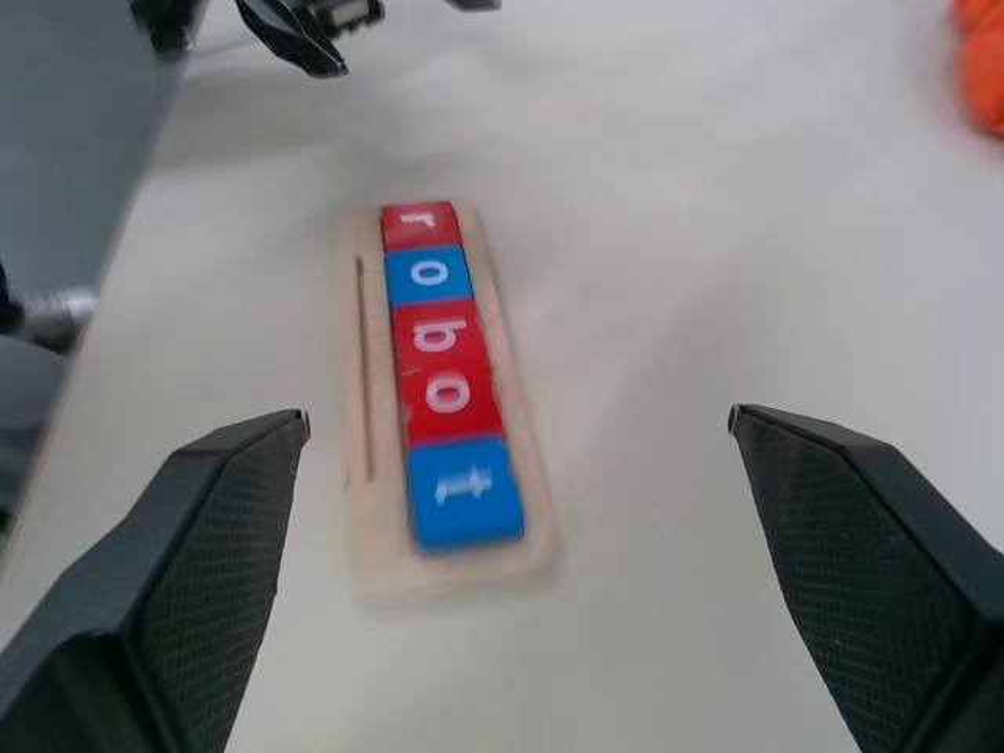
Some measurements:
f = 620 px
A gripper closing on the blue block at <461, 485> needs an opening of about 33 millimetres.
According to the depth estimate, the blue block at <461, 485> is 193 millimetres from the camera.
